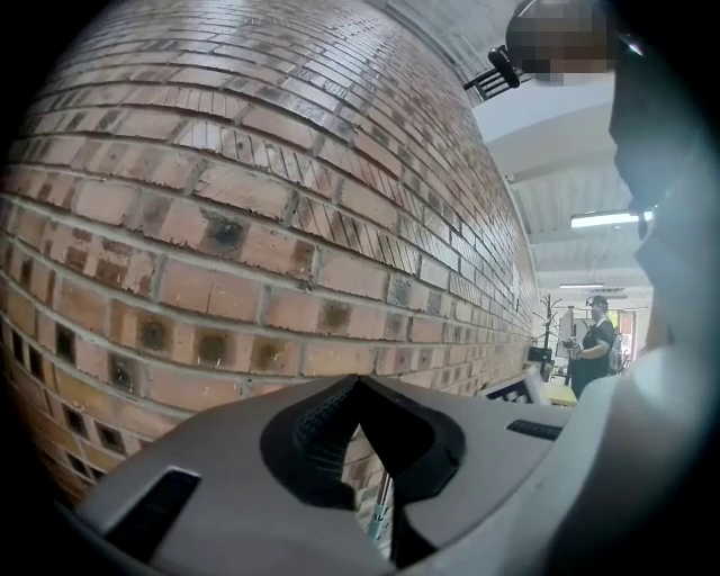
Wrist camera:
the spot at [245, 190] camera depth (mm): 165
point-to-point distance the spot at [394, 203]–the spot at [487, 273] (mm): 512
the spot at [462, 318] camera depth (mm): 431
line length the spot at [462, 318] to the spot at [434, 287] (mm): 172
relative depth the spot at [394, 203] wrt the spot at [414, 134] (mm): -56
